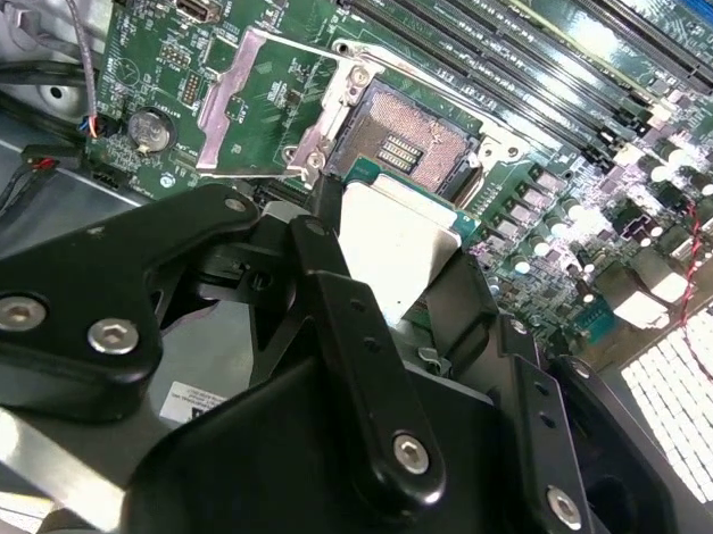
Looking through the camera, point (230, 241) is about 99 mm away.
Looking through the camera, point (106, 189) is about 239 mm away.
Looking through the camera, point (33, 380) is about 55 mm away.
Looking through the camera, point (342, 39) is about 194 mm away.
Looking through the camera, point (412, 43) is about 191 mm away.
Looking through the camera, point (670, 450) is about 206 mm away.
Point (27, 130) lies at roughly 239 mm from the camera.
